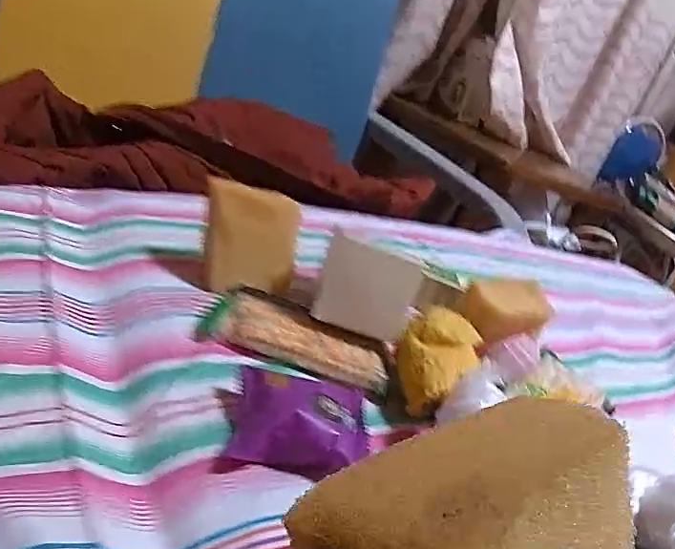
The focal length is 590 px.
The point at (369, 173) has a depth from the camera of 127.0cm.
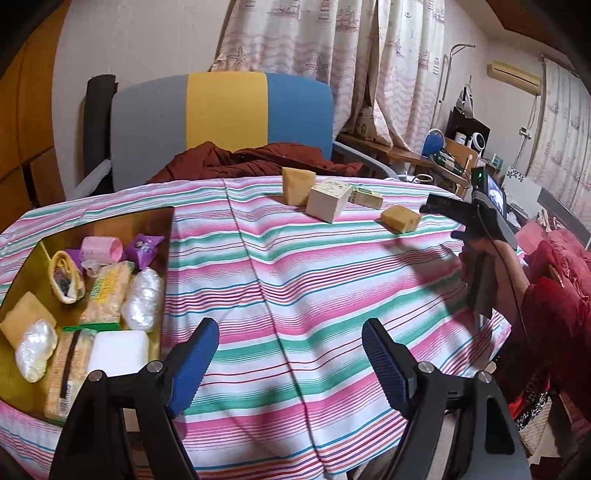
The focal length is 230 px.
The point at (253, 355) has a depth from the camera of 18.2cm.
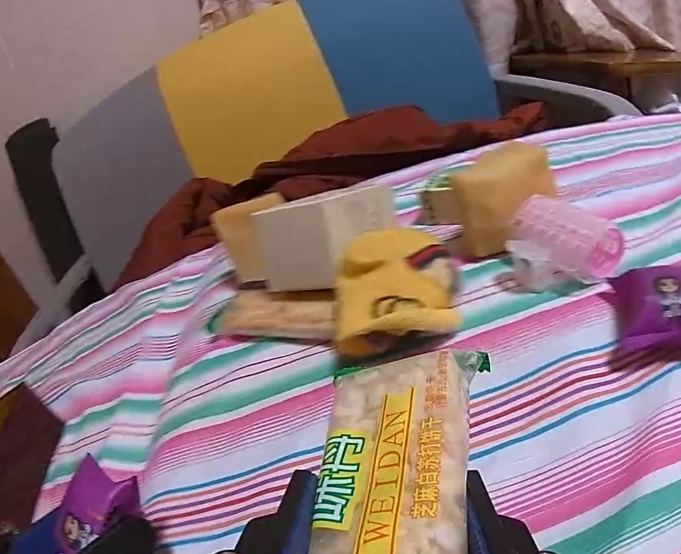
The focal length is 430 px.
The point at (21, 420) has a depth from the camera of 24.9cm.
